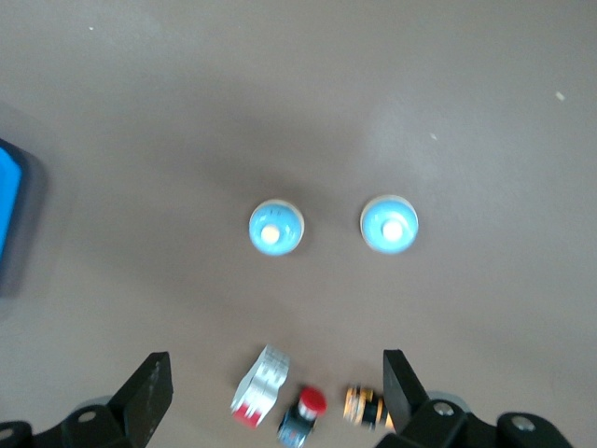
### What's the range from the camera to pixel (326, 395)?
A) 18.7 inches
B) 151.4 inches
C) 37.6 inches
D) 75.4 inches
A

### Where along the depth axis is pixel (140, 432), counting from the camera?
A) 2.5 inches
B) 4.7 inches
C) 8.9 inches
B

### Give me the range from the camera to pixel (316, 230).
A) 16.9 inches
B) 7.7 inches
A

### How far off is pixel (474, 176) from whoever took this picture?
A) 7.7 inches
B) 15.4 inches
C) 30.7 inches
B

### How far off is pixel (130, 286) from whoever took this picture?
A) 29.2 inches
B) 18.8 inches
C) 45.3 inches
B

### Guess how far pixel (484, 206) is from the lens.
A) 24.4 inches
B) 15.6 inches
B

### Range to pixel (541, 18)?
A) 9.5 inches
B) 6.5 inches
C) 13.8 inches
C

